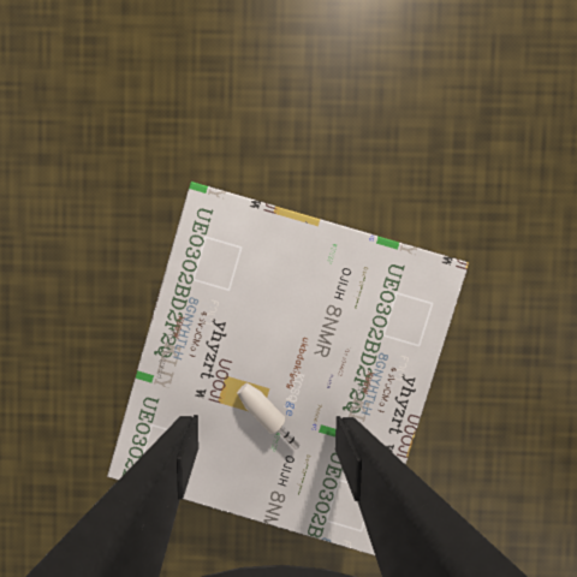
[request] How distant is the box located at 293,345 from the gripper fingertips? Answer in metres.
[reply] 0.041 m.
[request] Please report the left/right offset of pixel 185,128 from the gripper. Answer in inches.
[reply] Left: 1.8 in.
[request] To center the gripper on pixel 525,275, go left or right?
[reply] Right.
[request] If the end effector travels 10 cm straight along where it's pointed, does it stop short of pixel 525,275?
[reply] No.
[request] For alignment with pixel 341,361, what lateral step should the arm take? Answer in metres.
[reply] Right: 0.036 m.
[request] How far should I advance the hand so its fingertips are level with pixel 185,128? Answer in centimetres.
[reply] 4.9 cm.
